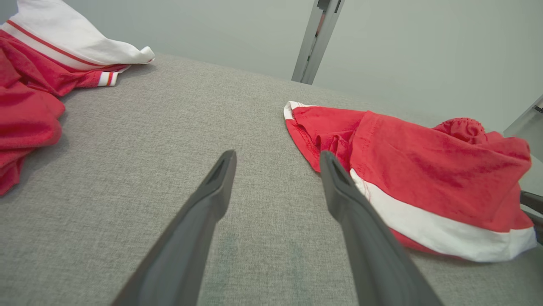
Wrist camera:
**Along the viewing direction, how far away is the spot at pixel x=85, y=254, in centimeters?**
Looks like 12 cm.

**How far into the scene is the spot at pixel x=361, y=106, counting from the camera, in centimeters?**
I'd estimate 36 cm.

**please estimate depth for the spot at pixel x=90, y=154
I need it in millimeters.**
It's 166 mm away.

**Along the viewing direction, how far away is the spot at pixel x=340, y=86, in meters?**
Approximately 0.71 m.

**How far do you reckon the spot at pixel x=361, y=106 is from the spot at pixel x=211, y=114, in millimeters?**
That's roughly 259 mm.

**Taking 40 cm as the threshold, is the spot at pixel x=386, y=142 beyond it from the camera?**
no

